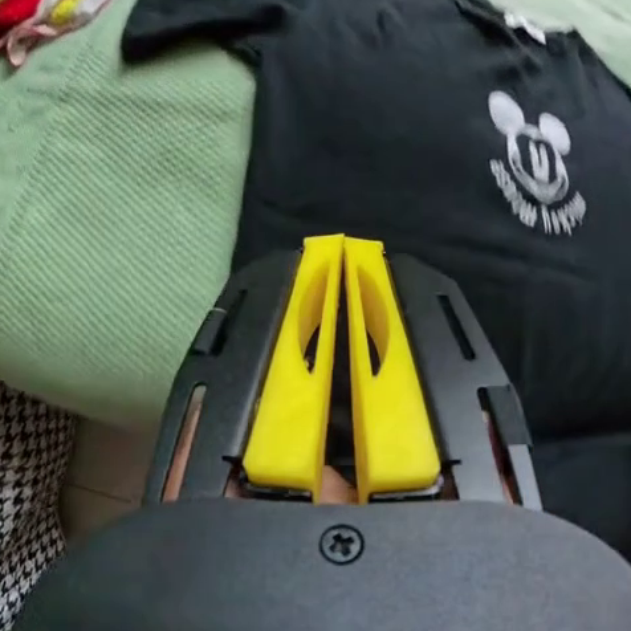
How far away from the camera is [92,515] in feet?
2.325

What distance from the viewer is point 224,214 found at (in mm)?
308

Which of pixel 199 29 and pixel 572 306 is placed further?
pixel 572 306

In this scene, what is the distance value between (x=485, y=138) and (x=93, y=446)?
909 millimetres

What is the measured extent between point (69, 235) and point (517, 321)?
0.425m

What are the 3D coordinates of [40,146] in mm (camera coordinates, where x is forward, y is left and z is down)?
(289, 276, -154)

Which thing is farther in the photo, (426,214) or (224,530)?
(426,214)

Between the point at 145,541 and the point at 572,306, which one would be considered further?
the point at 572,306

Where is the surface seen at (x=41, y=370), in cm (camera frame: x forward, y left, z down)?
(29.3, 25.0, 5.7)

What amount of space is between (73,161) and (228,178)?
15.7 cm

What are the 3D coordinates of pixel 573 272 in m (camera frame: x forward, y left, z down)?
(0.345, -0.280, -0.040)

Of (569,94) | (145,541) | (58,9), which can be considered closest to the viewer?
(145,541)

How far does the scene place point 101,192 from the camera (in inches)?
11.65

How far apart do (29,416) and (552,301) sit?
0.741 metres

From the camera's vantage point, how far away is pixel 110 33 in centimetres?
29.9

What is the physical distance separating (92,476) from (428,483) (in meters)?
0.896

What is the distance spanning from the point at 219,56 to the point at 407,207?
0.240 metres

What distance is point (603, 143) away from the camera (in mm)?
375

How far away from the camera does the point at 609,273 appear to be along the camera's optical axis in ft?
1.150

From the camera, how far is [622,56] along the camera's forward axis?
41.1 centimetres

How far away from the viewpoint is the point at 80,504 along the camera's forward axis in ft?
2.322

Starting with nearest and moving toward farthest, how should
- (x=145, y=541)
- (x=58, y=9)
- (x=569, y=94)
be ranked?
1. (x=145, y=541)
2. (x=58, y=9)
3. (x=569, y=94)

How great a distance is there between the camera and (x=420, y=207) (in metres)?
0.328
